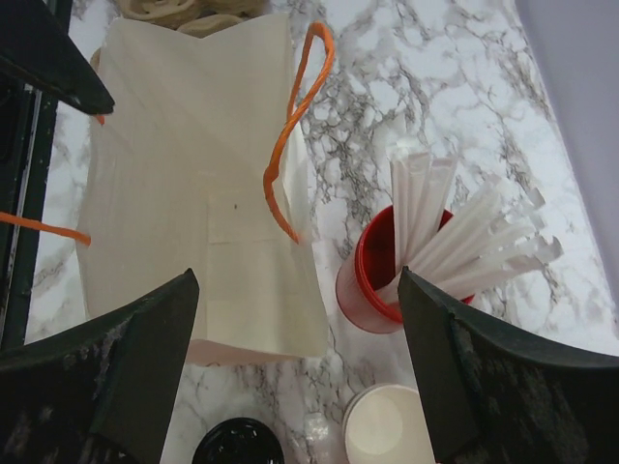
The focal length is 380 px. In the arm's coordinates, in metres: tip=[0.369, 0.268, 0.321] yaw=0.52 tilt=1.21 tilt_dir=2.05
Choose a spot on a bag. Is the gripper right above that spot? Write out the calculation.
Bag: pixel (200, 212)
Spot straight below the gripper: (282, 338)
Offset right in the image ≈ -0.097 m
Offset up in the image ≈ 0.141 m
Image right, in the arm's axes = (cos(yaw), sin(yaw)) = (cos(0.52), sin(0.52)) = (0.868, 0.497)
Image up, in the arm's axes = (-sin(yaw), cos(yaw)) = (-0.497, 0.868)
Move = offset right × image right + offset up × image up = -0.097 × (0.868, 0.497) + 0.141 × (-0.497, 0.868) = (-0.154, 0.074) m
New position = tip + move = (0.369, 0.268) + (-0.154, 0.074) = (0.215, 0.342) m
Distance to move = √((-0.154)² + 0.074²) = 0.171 m
Lined up (within 0.02 m)? 0.171 ≥ 0.02, so no
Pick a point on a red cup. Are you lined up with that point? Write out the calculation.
Red cup: pixel (379, 253)
Spot straight below the gripper: (282, 338)
Offset right in the image ≈ 0.109 m
Offset up in the image ≈ 0.090 m
Image right, in the arm's axes = (cos(yaw), sin(yaw)) = (cos(0.52), sin(0.52)) = (0.868, 0.497)
Image up, in the arm's axes = (-sin(yaw), cos(yaw)) = (-0.497, 0.868)
Move = offset right × image right + offset up × image up = 0.109 × (0.868, 0.497) + 0.090 × (-0.497, 0.868) = (0.050, 0.132) m
New position = tip + move = (0.369, 0.268) + (0.050, 0.132) = (0.419, 0.400) m
Distance to move = √(0.050² + 0.132²) = 0.141 m
Lined up (within 0.02 m)? 0.141 ≥ 0.02, so no
